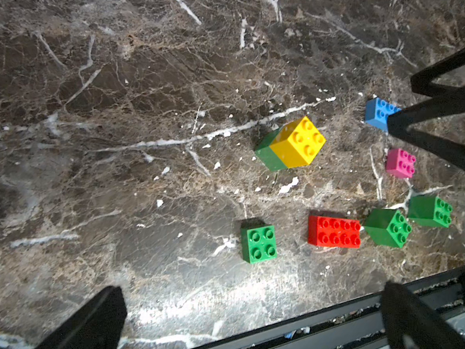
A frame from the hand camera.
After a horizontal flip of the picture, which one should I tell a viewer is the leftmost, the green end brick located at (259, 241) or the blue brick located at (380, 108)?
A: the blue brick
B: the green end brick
A
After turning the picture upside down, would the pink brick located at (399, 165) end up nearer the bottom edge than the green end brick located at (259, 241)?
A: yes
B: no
A
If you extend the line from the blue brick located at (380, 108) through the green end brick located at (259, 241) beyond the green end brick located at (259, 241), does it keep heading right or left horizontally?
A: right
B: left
B
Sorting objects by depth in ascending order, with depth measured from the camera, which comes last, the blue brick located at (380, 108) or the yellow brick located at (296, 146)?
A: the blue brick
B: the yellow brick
A
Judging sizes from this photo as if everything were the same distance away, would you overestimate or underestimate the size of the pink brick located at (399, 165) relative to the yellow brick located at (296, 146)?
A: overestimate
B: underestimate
B
